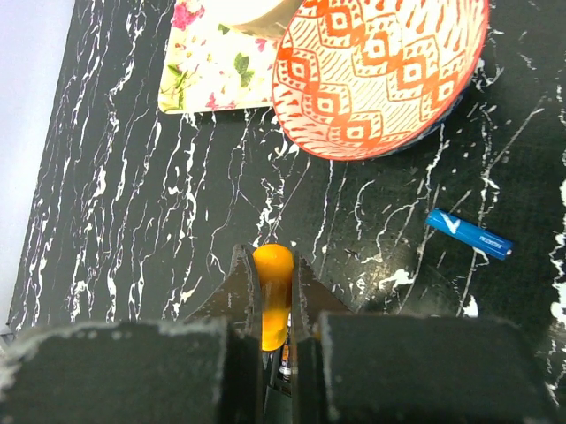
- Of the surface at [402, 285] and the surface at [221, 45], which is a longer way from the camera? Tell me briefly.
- The surface at [221, 45], it's more distant.
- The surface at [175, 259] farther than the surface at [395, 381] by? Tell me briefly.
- Roughly 30.6 centimeters farther from the camera.
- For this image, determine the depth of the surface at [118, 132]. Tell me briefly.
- Around 44.1 centimeters.
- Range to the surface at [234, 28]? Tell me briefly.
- Its depth is about 23.5 centimeters.
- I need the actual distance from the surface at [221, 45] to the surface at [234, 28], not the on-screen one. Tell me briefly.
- That's roughly 10.4 centimeters.
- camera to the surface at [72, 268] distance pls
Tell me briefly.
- Approximately 47.6 centimeters.
